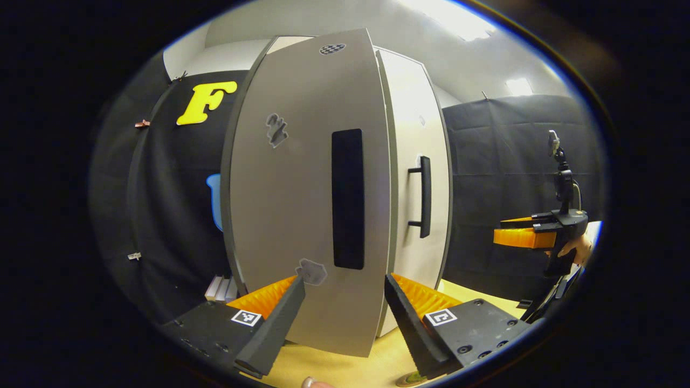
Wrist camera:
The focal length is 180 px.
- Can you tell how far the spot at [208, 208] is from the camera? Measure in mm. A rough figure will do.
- The spot at [208, 208] sits about 583 mm away.
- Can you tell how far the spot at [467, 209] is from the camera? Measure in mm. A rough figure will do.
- The spot at [467, 209] sits about 720 mm away.
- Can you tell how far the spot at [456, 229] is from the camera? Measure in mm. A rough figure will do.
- The spot at [456, 229] sits about 753 mm away.
